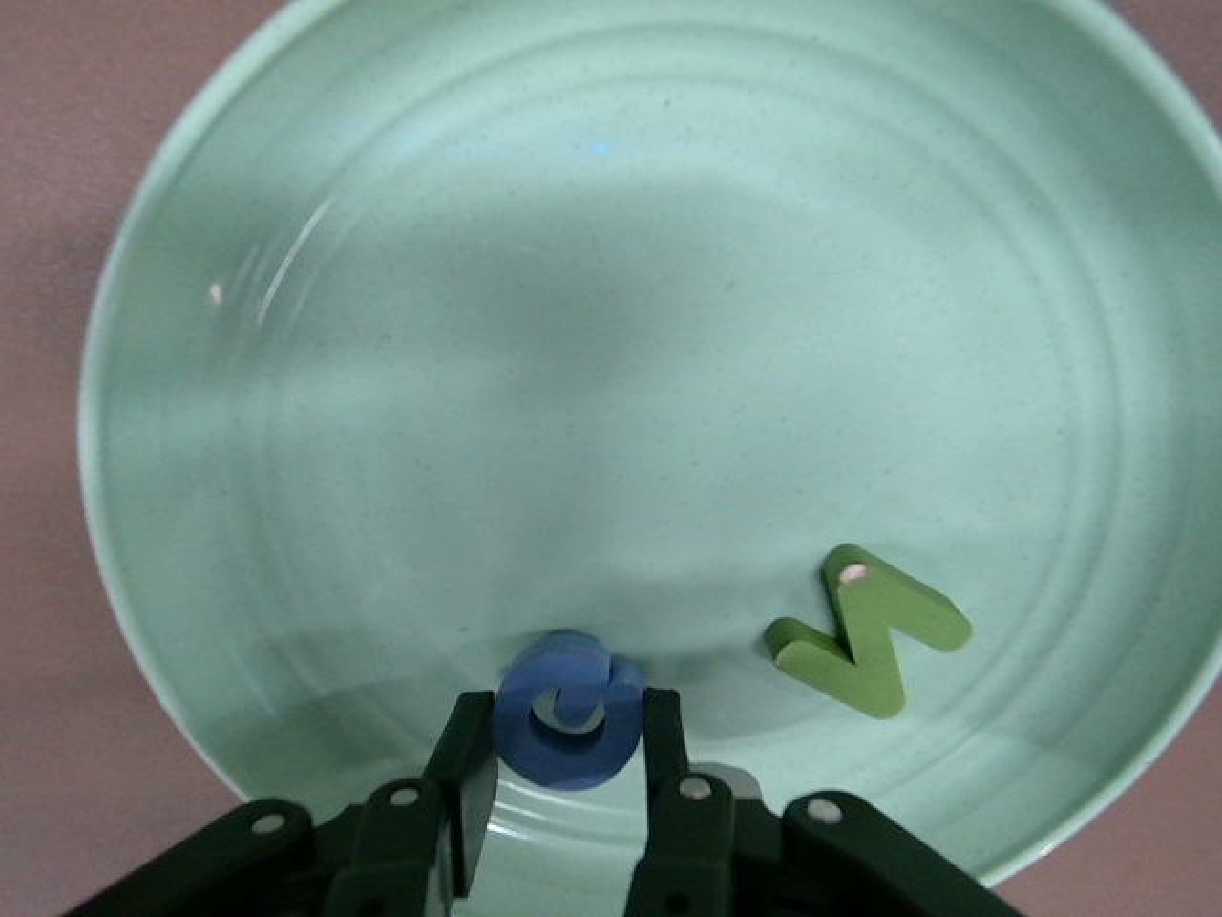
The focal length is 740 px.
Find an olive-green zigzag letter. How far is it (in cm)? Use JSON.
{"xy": [869, 631], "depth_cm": 14.7}
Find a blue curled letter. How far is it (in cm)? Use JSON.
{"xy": [569, 711], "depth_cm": 14.8}
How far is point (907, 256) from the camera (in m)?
0.126
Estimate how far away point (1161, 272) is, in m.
0.114
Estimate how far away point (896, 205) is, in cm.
12.3
